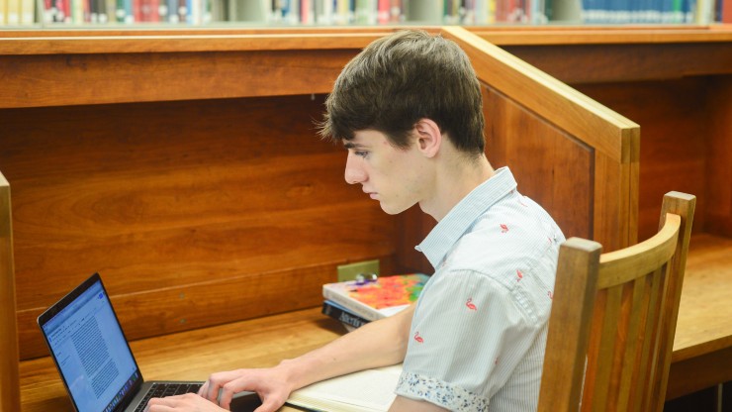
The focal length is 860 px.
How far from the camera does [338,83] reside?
3.74 feet

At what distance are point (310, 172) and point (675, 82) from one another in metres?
1.12

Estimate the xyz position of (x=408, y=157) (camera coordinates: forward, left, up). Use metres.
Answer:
(1.09, -0.05, 0.06)

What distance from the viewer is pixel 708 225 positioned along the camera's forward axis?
248 centimetres

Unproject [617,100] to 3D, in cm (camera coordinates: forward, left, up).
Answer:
(225, -66, 28)

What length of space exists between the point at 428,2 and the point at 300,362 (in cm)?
183

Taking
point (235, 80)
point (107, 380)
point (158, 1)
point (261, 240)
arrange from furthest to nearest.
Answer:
point (158, 1), point (261, 240), point (235, 80), point (107, 380)

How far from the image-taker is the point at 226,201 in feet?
5.87

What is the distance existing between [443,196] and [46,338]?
0.56 m

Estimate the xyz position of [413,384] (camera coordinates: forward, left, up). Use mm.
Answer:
(956, -53, -199)

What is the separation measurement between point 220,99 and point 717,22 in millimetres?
2403

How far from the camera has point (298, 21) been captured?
8.78 ft

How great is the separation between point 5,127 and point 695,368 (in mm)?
1348

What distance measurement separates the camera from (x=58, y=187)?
1.60 m

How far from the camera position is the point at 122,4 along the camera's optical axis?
8.04ft

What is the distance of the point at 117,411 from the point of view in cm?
129

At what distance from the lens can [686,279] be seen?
6.55 feet

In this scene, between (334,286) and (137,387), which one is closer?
(137,387)

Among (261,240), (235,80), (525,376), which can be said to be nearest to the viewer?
(525,376)

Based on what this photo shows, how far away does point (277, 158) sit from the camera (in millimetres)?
1834

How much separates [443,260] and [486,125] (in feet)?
1.93

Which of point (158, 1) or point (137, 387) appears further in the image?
point (158, 1)

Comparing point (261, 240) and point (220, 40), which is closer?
point (220, 40)
